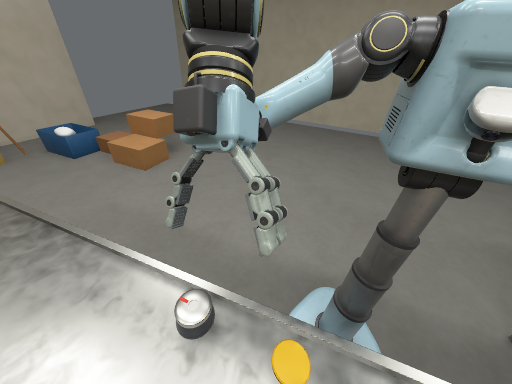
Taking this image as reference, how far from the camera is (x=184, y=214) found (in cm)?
24.0

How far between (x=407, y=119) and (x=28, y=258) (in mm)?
1150

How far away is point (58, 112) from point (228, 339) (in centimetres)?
536.6

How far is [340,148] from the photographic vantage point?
4257mm

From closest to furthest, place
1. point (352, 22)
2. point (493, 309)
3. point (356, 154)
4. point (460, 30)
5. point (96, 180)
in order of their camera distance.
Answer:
point (460, 30), point (493, 309), point (96, 180), point (356, 154), point (352, 22)

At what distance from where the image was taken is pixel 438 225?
2281 mm

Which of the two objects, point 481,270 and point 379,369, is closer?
point 379,369

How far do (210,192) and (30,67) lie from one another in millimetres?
3944

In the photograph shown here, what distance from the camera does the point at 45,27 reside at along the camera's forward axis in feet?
11.01

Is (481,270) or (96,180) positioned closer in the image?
(481,270)

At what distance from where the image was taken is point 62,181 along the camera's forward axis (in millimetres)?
2505

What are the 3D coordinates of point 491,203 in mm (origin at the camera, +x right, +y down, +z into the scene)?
(3346, 163, 2772)

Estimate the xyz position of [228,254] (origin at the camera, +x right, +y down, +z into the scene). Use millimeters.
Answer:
(-245, 558, 1741)

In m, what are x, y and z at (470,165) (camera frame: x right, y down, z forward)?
(0.450, -0.056, 0.409)

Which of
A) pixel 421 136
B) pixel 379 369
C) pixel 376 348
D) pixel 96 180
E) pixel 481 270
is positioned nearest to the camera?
pixel 421 136

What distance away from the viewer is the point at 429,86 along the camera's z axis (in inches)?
14.66

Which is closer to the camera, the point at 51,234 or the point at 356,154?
the point at 51,234

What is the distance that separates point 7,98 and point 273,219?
5.26 meters

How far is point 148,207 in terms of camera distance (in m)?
2.20

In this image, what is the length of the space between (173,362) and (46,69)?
5.35 metres

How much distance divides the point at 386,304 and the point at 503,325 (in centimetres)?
80.0

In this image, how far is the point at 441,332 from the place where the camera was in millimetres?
1328

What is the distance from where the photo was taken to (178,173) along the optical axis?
0.22 m
